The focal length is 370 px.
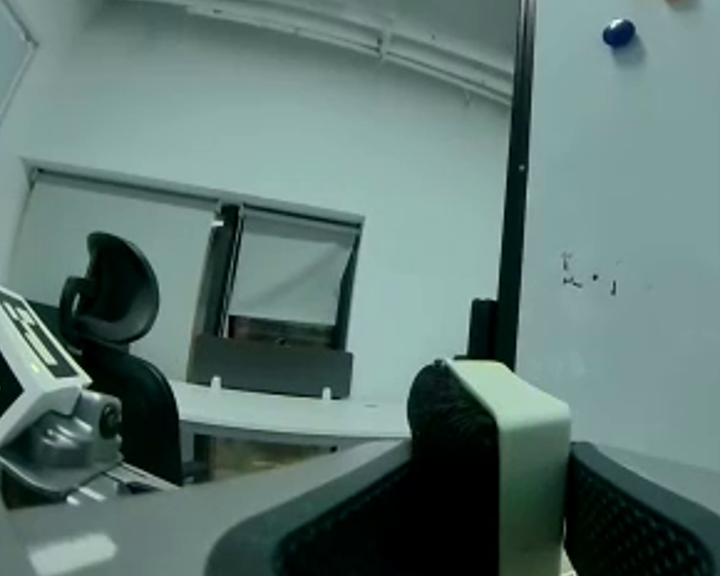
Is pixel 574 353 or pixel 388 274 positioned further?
pixel 388 274

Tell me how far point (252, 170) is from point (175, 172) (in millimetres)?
455

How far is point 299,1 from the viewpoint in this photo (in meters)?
1.93

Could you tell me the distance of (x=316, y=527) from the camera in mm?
63

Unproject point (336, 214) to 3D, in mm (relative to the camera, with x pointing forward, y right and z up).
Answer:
(2261, -146, 426)

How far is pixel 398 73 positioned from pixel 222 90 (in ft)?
3.62

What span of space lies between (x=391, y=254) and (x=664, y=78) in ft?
6.75

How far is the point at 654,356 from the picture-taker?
7.19 inches

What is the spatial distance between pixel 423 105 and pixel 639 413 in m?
2.46

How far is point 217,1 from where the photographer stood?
6.459 ft

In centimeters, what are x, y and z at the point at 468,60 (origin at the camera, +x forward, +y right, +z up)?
(200.8, 57.5, 139.5)

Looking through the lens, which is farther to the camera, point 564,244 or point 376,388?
point 376,388

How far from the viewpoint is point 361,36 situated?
6.642 ft

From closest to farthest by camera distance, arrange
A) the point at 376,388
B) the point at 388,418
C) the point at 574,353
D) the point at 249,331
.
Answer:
1. the point at 574,353
2. the point at 388,418
3. the point at 376,388
4. the point at 249,331

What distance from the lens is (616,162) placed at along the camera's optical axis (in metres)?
0.22

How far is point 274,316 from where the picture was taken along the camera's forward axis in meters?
2.42

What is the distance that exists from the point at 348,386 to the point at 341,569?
2.03 meters

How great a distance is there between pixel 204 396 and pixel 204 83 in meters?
1.77

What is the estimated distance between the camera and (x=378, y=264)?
2247 millimetres

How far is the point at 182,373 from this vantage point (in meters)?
2.18

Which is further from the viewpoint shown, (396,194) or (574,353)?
(396,194)

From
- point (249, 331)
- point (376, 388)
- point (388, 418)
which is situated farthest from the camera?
point (249, 331)

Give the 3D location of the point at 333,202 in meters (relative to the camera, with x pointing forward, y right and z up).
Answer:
(2.252, -0.163, 0.498)
